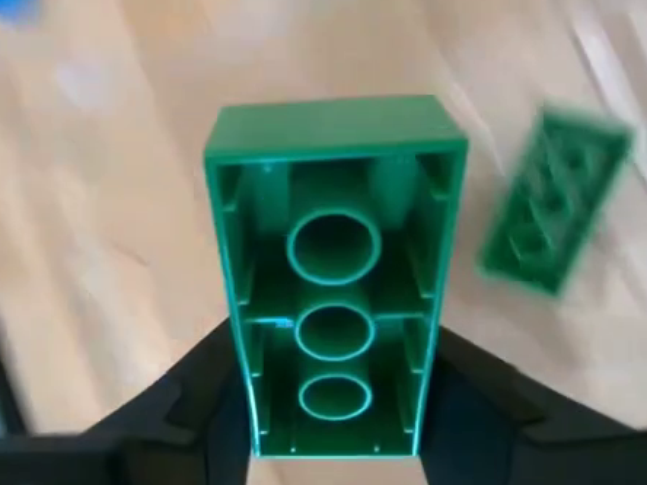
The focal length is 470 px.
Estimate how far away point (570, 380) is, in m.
0.186
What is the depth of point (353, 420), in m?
0.089
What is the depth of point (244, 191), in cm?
7.0
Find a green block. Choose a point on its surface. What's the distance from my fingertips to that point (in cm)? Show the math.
Where the fingertips would meet: at (330, 327), depth ≈ 10.9 cm
Green block: at (334, 172), depth ≈ 6.9 cm
Forward = object depth − fingertip depth = 6.9 − 10.9 = -4.0 cm
Right of the fingertips ≈ -0.3 cm
Down from the fingertips ≈ -3.0 cm
Straight-line distance = √(forward² + right² + down²) = √((-4.0)² + (-0.3)² + (-3.0)²) = 5.0 cm
